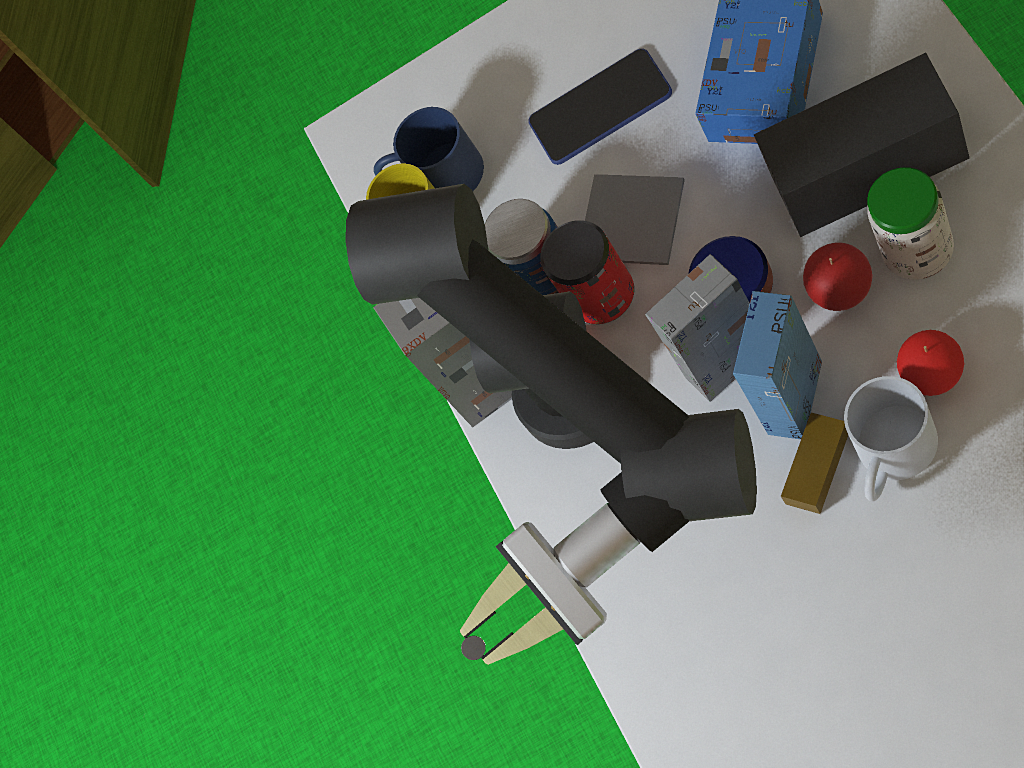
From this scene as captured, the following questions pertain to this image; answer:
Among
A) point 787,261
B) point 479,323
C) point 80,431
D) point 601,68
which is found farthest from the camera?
point 80,431

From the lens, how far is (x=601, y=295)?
6.949ft

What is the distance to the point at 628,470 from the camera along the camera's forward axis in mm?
1688

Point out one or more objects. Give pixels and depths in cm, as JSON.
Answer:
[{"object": "box", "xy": [757, 66], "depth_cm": 216.3}, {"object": "mug", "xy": [890, 431], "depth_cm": 202.7}]

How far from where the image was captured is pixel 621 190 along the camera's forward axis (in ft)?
7.30

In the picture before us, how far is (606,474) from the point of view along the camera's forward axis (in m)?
2.11

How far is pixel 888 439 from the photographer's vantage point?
2024 millimetres

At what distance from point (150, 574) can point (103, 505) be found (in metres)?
0.16

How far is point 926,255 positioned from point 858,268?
6.8 centimetres

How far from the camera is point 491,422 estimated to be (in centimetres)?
217.6

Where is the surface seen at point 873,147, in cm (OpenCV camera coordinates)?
(36.4, -23.8, 204.4)

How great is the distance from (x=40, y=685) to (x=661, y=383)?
144.1cm

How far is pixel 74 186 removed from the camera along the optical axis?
11.521ft

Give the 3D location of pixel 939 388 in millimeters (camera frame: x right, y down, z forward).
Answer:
(420, 4, 1993)

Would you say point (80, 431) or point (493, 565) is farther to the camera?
point (80, 431)

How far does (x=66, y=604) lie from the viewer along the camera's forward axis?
3200mm

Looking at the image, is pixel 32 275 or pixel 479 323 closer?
pixel 479 323

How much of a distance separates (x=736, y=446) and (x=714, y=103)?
23.73 inches
